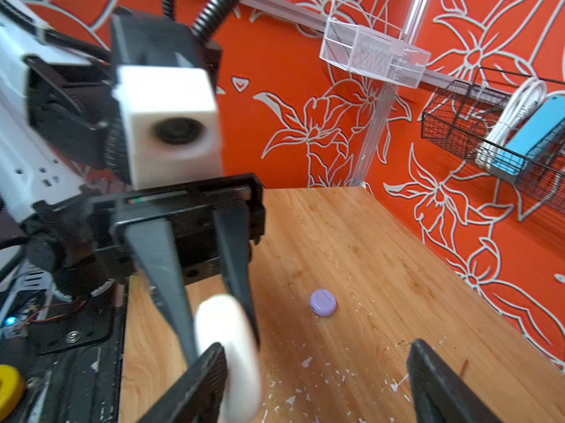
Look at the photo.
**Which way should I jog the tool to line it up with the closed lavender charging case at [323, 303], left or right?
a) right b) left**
a)

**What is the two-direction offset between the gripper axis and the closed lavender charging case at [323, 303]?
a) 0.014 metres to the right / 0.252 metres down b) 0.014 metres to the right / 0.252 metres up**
a)

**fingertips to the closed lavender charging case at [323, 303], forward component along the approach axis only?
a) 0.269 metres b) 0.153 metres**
a)

